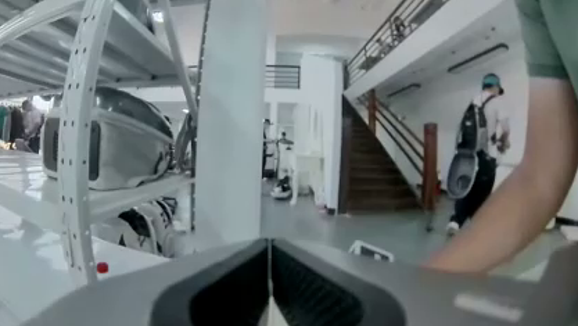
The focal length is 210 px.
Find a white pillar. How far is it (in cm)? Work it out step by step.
Location: (232, 95)
Opposite edges: (204, 59), (264, 61)
Size in the image = √((264 - 204)² + (61 - 59)²) = 60 px
True size ≈ 20.3 cm
Depth = focal length · true size / size in the image = 210 · 20.3 / 60 = 71.0 cm
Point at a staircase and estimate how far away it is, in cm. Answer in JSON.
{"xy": [377, 185], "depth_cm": 300.5}
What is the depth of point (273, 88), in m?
5.89
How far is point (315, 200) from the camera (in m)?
3.00
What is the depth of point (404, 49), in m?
3.11
